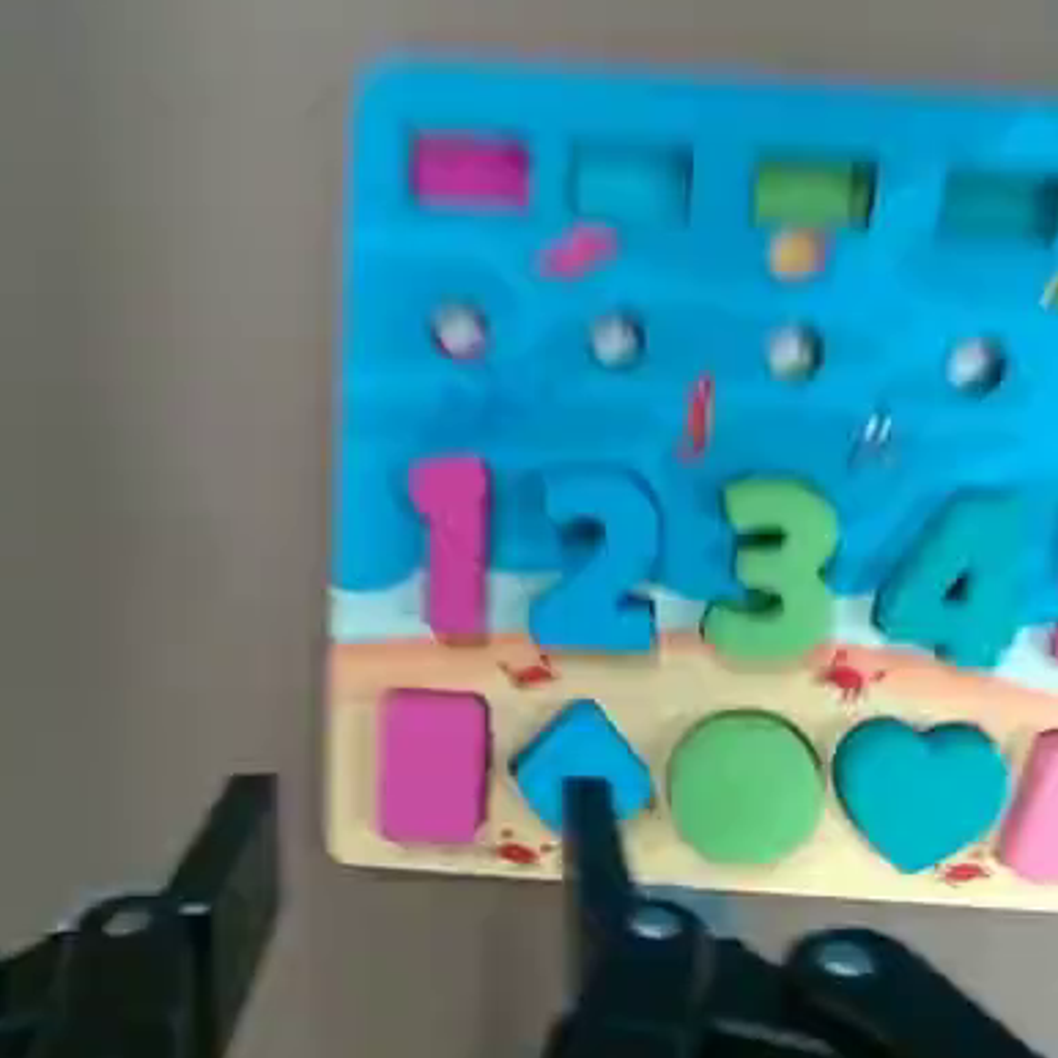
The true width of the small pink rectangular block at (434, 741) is 25 millimeters.
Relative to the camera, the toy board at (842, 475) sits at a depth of 227 millimeters.
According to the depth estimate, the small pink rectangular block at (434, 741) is 236 millimeters from the camera.
